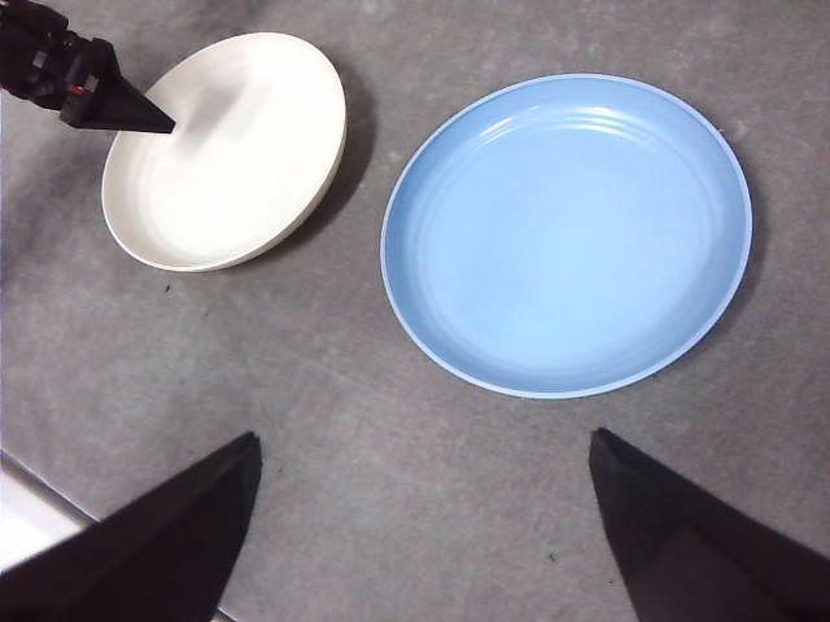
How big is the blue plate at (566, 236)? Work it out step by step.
Real size ~ 19.8 cm
Edges: (381, 236), (750, 236)
Apparent size = 750 - 381 = 369 px
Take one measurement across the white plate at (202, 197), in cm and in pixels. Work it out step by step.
Real size ~ 19.5 cm
Edges: (125, 248), (328, 61)
Apparent size = sqrt((328 - 125)**2 + (248 - 61)**2) = 276 px
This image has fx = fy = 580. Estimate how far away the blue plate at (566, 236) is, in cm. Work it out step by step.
Distance from the camera = focal length * real size / apparent size = 580 * 19.8 / 369 = 31.1 cm
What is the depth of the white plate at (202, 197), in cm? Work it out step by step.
Distance from the camera = focal length * real size / apparent size = 580 * 19.5 / 276 = 41.0 cm
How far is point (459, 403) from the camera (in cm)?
33.2
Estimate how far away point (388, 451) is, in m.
0.333
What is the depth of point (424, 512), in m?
0.315
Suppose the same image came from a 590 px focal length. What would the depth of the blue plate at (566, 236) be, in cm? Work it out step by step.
Distance from the camera = focal length * real size / apparent size = 590 * 19.8 / 369 = 31.7 cm
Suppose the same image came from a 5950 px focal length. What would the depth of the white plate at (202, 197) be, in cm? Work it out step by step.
Distance from the camera = focal length * real size / apparent size = 5950 * 19.5 / 276 = 420.4 cm
